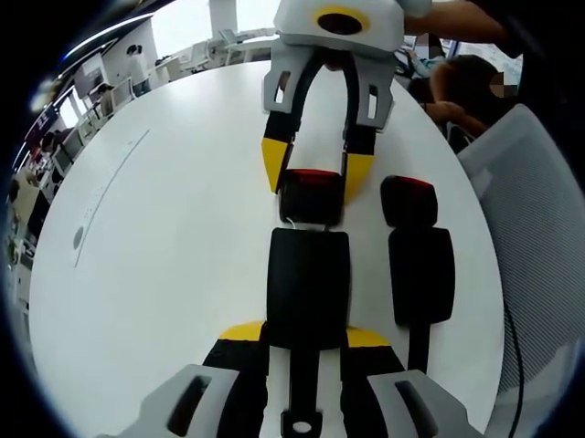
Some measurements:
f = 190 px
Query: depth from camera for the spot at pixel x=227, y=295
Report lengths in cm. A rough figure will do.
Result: Depth: 13 centimetres.
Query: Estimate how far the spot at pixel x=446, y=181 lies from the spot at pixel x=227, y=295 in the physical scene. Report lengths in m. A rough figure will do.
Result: They're about 0.28 metres apart.
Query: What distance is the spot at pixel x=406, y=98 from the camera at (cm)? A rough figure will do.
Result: Roughly 31 centimetres.
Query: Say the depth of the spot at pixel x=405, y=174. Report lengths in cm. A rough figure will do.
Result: It's roughly 19 centimetres from the lens.
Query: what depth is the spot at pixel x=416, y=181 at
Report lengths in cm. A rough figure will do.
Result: Its depth is about 15 centimetres.
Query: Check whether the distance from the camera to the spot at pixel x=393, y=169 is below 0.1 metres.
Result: No.
